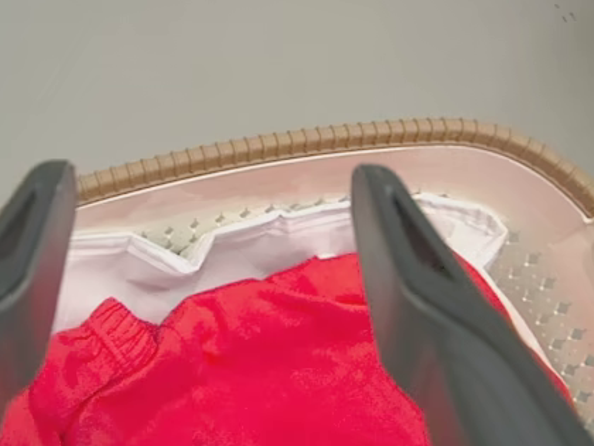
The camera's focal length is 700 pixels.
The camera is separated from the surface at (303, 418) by 0.331 m.
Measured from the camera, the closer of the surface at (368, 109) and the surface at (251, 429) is the surface at (251, 429).
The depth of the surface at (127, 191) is 0.283 m.
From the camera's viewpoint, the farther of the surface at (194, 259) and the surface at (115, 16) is the surface at (115, 16).
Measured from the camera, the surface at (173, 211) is 0.306 m away.
